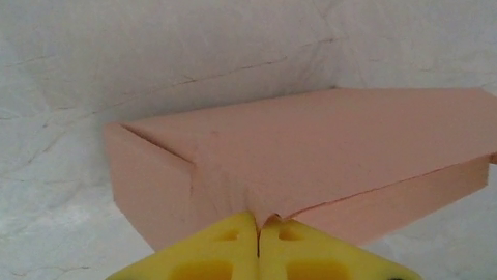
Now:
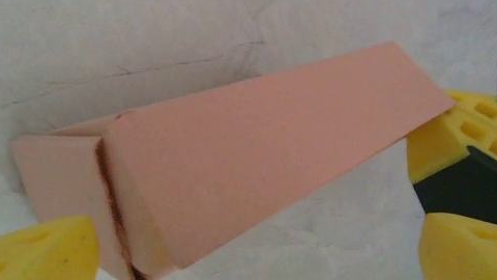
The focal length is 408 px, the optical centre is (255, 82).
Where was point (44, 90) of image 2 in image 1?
[117, 101]
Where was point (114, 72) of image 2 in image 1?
[180, 80]
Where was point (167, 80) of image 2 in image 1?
[230, 85]
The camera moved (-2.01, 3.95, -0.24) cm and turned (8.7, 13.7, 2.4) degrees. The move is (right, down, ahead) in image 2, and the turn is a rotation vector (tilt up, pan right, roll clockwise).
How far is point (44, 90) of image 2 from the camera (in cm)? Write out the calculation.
In image 1: (117, 101)
Lens distortion: small
With the camera's turn undone = (117, 101) rotated by (-8.7, -13.7, -2.4) degrees = (-6, 180)
Parallax in y = 180 - 90 = 90 px
Pixels from centre = 180 - 82 = 98 px
Depth = (focal length * move down - pixels from centre * move ahead) / parallax = (408 * 3.95 - 98 * (-0.24)) / 90 = (1611.6 - (-23.52)) / 90 = 1635.12 / 90 = 18.2 cm
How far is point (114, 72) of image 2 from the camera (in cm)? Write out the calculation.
In image 1: (180, 80)
Lens distortion: small
With the camera's turn undone = (180, 80) rotated by (-8.7, -13.7, -2.4) degrees = (72, 151)
Parallax in y = 151 - 72 = 79 px
Pixels from centre = 151 - 82 = 69 px
Depth = (focal length * move down - pixels from centre * move ahead) / parallax = (408 * 3.95 - 69 * (-0.24)) / 79 = (1611.6 - (-16.56)) / 79 = 1628.16 / 79 = 20.6 cm
